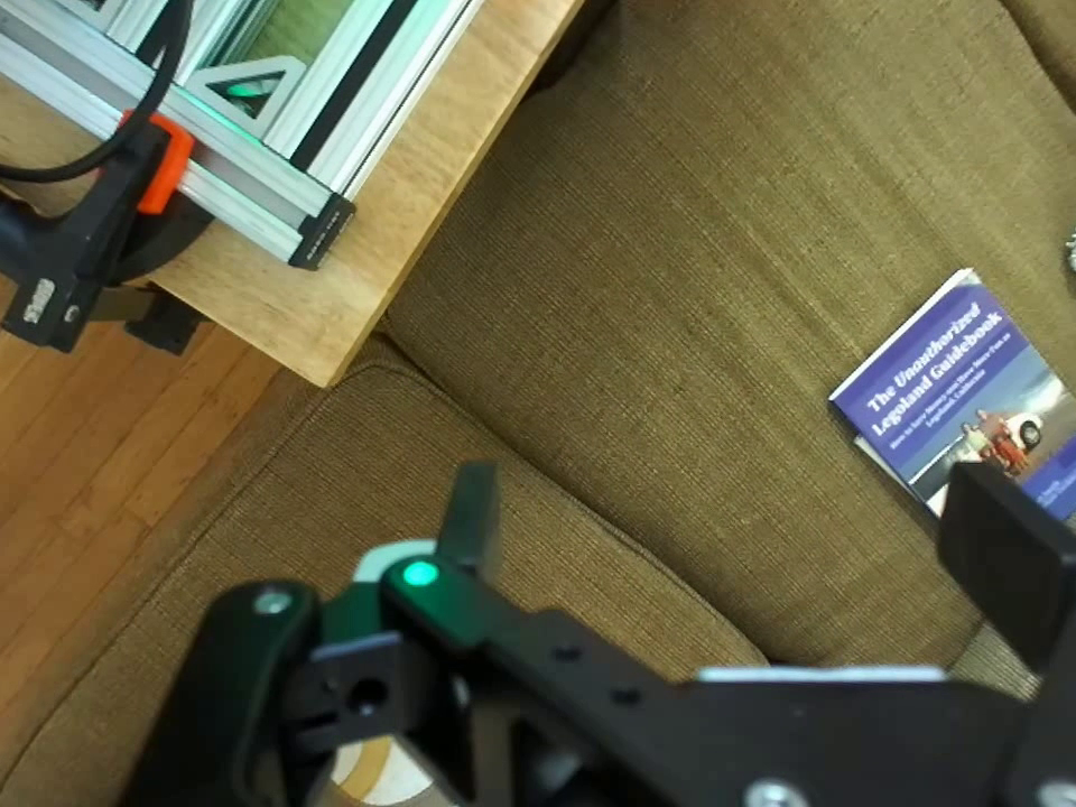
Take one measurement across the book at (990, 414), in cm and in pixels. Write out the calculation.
Real size ~ 15.5 cm
Edge pixels: (912, 492), (1045, 362)
Size in the image = sqrt((1045 - 912)**2 + (492 - 362)**2) = 186 px
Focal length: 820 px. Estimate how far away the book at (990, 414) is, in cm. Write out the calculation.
Distance = focal length * real size / size in the image = 820 * 15.5 / 186 = 68.3 cm
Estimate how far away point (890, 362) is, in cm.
67.6
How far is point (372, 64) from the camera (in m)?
0.357
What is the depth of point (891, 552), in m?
0.709
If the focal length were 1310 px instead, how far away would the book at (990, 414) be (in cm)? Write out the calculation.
Distance = focal length * real size / size in the image = 1310 * 15.5 / 186 = 109.2 cm
